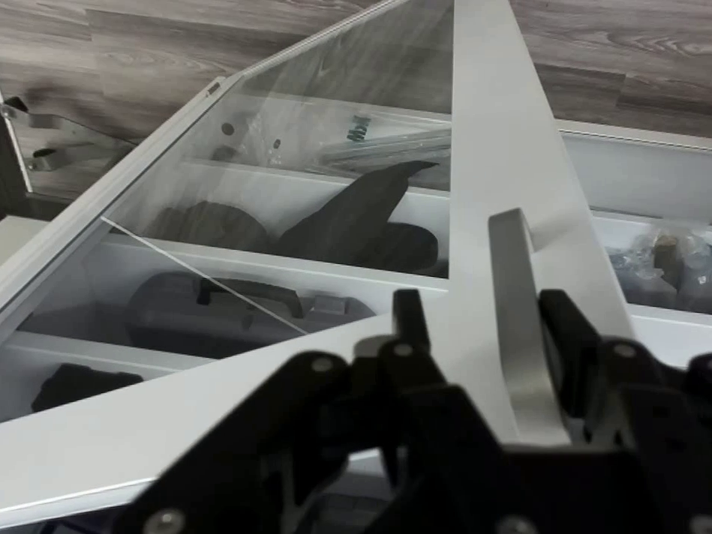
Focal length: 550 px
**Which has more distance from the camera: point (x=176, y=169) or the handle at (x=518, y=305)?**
point (x=176, y=169)

